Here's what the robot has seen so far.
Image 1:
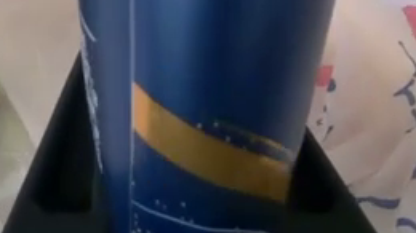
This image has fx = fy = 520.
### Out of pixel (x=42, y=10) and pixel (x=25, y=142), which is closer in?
pixel (x=25, y=142)

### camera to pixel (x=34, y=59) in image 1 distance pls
19 centimetres

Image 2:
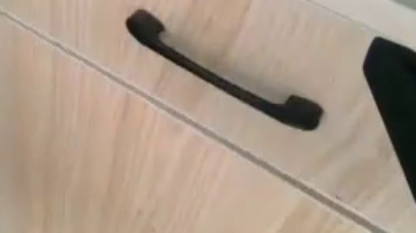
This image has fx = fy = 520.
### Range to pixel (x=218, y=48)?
32 centimetres

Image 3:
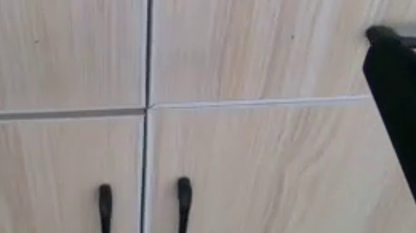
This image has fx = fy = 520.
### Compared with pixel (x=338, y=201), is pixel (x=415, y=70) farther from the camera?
no

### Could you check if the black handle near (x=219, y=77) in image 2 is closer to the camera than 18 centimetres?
no

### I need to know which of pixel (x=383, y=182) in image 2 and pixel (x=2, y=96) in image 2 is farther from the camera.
pixel (x=2, y=96) in image 2

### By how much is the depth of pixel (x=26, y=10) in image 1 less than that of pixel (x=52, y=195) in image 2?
37 centimetres

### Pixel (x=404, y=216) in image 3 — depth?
62 centimetres

